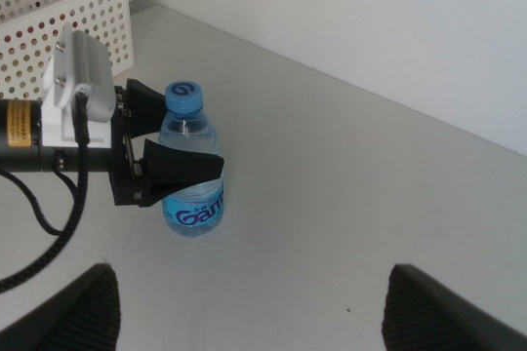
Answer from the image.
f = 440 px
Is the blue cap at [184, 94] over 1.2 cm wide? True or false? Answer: True.
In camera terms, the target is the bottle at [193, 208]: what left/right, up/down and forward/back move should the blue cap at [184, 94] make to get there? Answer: Right by 0.3 cm, down by 9.9 cm and forward by 6.3 cm.
